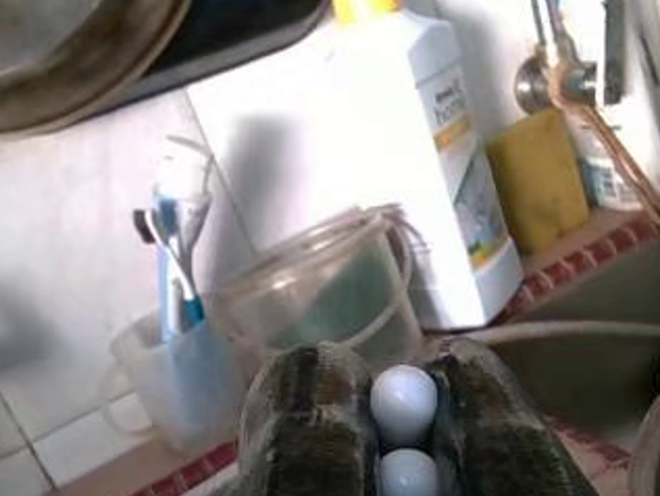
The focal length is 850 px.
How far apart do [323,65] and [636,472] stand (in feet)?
1.395

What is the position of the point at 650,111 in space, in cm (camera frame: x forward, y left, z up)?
(62.7, -23.6, 10.0)

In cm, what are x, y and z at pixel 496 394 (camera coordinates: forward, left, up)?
(8.6, -1.7, -1.5)

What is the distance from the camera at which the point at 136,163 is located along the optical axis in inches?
21.52

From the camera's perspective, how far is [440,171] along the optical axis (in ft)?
1.712

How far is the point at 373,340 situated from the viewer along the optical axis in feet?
1.620

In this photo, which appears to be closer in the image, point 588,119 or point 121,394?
point 121,394

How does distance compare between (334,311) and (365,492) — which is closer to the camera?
(365,492)

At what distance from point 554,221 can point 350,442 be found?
1.947 feet

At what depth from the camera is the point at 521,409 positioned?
0.083 metres

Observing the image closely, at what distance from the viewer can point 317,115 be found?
1.943 feet

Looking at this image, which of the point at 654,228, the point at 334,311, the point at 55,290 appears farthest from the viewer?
the point at 654,228

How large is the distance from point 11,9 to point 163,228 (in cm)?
13.5

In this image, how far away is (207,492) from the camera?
485 mm

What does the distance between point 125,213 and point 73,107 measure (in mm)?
87

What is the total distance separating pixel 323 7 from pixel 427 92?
98mm

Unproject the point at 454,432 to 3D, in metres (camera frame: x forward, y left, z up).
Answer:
(0.080, -0.012, -0.018)

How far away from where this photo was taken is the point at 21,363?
0.533 m

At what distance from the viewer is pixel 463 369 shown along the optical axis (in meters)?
0.093

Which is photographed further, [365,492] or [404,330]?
[404,330]

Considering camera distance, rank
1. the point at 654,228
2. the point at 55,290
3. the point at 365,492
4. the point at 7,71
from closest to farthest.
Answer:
the point at 365,492
the point at 7,71
the point at 55,290
the point at 654,228

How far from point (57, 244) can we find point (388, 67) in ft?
0.771

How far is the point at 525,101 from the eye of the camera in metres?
0.653
